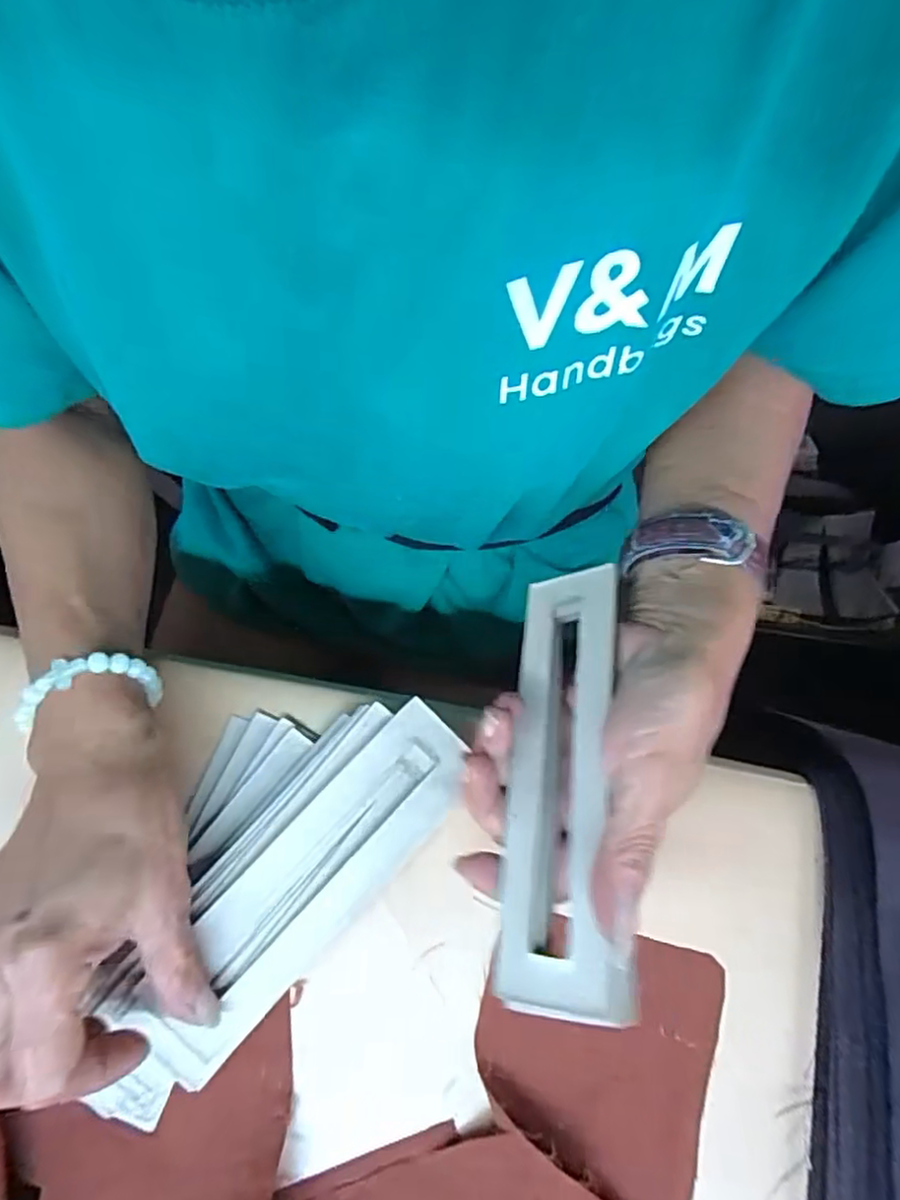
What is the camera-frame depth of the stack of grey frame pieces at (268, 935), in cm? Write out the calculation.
Edges: (432, 712), (88, 1107)
Physical size across the line of sight ≈ 22.0 cm
Size in pixels = √((432 - 88)² + (1107 - 712)²) = 524 px
Focal length ≈ 640 px
Distance from the camera = focal length × physical size / size in pixels = 640 × 22.0 / 524 = 26.9 cm
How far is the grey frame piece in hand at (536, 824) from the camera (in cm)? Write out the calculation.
Edges: (565, 577), (565, 1021)
Physical size across the line of sight ≈ 16.5 cm
Size in pixels = 1021 - 577 = 444 px
Distance from the camera = focal length × physical size / size in pixels = 640 × 16.5 / 444 = 23.8 cm
